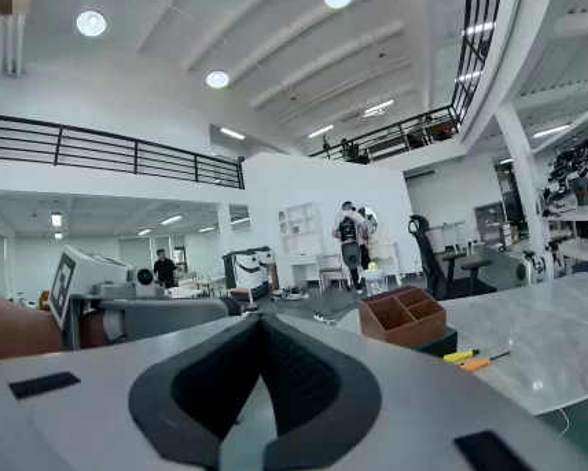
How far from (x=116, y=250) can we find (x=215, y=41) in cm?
553.1

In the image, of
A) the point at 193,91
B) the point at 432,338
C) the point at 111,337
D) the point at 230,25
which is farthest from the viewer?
the point at 193,91

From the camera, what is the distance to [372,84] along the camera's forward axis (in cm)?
511.7

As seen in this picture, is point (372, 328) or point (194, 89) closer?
point (372, 328)

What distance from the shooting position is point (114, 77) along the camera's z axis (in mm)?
2506

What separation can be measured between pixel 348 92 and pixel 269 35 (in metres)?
3.000

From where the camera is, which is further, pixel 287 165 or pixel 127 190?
pixel 287 165

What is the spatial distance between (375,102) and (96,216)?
793.4 centimetres

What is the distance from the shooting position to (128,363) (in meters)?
0.050

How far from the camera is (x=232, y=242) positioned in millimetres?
4976

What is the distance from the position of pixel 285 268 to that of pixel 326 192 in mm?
1892

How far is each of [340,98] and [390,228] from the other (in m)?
4.545

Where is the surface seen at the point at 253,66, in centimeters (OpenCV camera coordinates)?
(-92.5, -438.9, 429.2)

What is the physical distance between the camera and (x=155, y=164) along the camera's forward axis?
341.5 centimetres

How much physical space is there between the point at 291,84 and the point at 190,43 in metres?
2.912

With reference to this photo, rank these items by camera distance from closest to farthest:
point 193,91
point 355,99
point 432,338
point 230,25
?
point 432,338
point 230,25
point 193,91
point 355,99

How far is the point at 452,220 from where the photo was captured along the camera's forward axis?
4650mm

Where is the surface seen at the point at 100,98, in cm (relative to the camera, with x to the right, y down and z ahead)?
(-353.9, -253.4, 234.1)

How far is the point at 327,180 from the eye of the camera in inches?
173.76

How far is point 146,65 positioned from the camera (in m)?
3.059

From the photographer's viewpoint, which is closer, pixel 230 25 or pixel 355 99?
pixel 230 25

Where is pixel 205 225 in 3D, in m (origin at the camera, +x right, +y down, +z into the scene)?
(-2.412, -0.237, 5.316)

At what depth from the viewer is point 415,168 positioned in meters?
4.666
